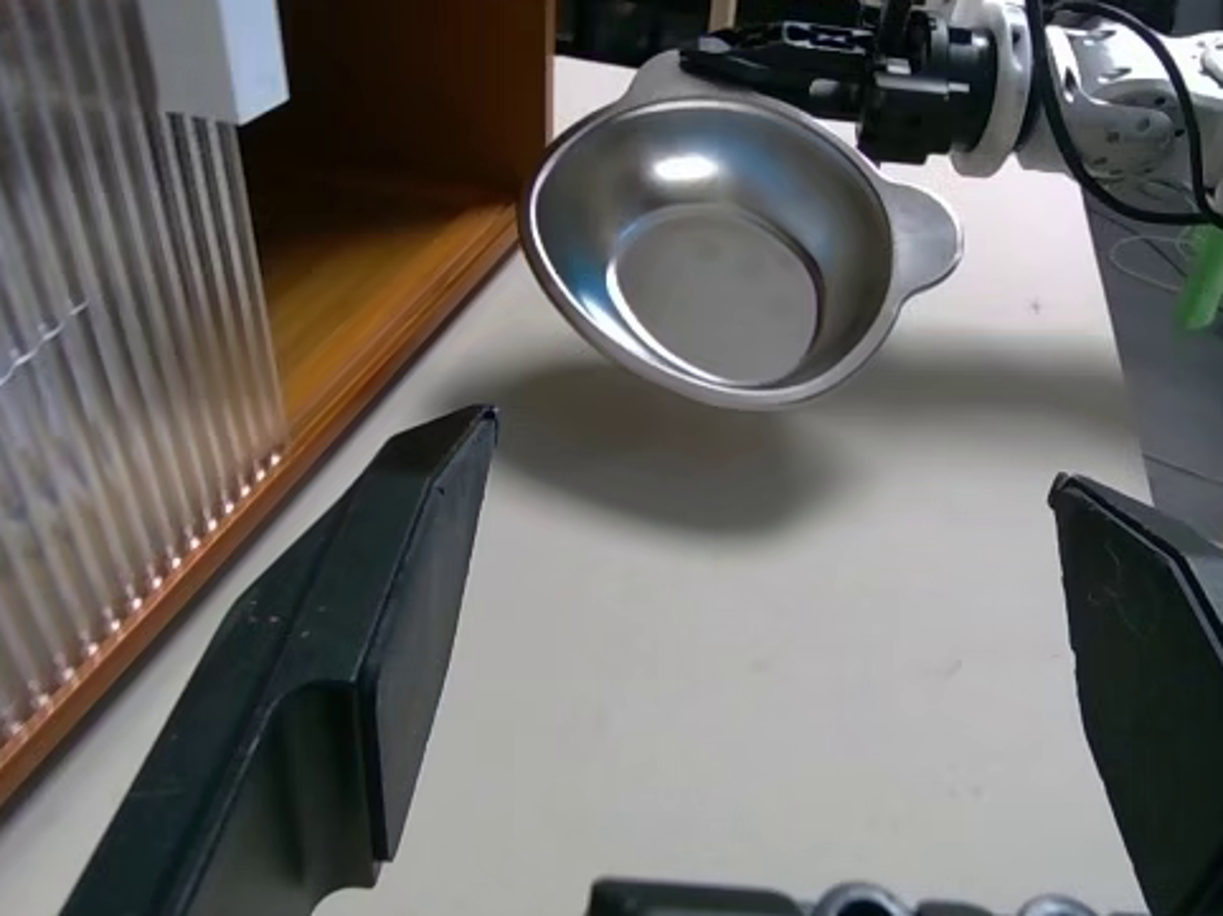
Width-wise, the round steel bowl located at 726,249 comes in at 14 centimetres.
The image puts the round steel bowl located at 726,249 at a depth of 38 centimetres.
